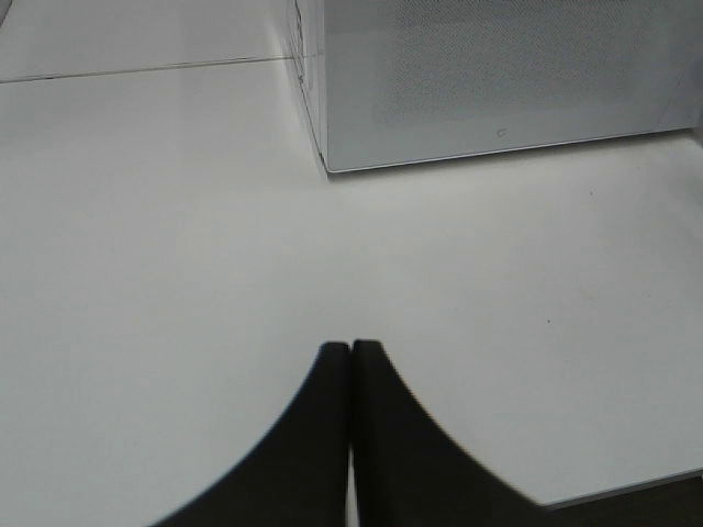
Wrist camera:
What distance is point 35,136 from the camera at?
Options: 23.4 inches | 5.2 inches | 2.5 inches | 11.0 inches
23.4 inches
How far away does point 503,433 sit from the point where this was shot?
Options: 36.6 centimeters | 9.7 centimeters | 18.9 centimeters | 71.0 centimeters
36.6 centimeters
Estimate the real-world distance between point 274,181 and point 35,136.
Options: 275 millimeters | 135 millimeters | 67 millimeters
275 millimeters
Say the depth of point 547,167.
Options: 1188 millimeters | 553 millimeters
553 millimeters
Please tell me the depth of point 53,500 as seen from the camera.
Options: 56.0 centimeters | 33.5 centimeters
33.5 centimeters
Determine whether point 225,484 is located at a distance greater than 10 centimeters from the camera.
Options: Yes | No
No
